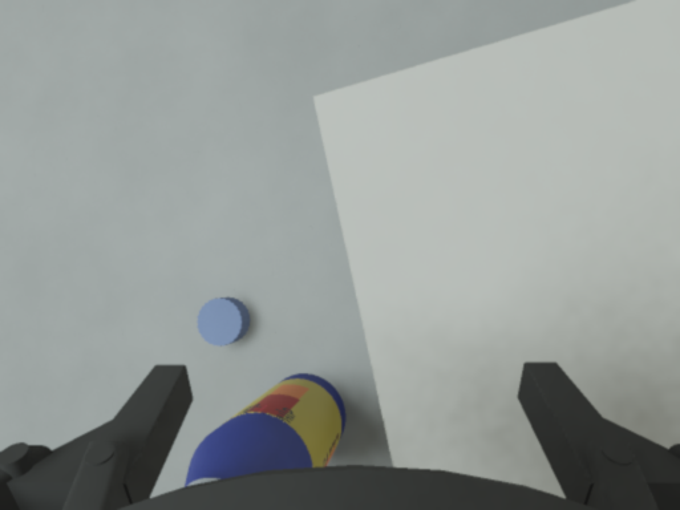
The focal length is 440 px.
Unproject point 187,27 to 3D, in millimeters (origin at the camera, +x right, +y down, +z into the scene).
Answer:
(-99, -148, 287)

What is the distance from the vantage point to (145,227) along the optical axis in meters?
0.285

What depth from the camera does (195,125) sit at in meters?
0.282

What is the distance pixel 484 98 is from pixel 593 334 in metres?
0.114

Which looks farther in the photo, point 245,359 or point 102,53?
point 102,53

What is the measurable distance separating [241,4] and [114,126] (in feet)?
0.377

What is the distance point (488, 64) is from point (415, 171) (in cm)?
5.9

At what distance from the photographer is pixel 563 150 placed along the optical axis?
0.194 m

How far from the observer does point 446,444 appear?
197 millimetres

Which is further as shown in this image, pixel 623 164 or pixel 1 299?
pixel 1 299

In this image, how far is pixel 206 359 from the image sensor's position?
0.273 meters

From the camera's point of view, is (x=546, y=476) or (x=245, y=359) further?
(x=245, y=359)

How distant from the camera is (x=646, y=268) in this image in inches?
7.33

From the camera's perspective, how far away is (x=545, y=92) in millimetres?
197

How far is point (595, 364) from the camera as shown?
0.616 feet

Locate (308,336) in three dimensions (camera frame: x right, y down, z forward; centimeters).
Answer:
(-1.9, 4.9, 26.2)

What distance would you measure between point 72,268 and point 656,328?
33.0 cm
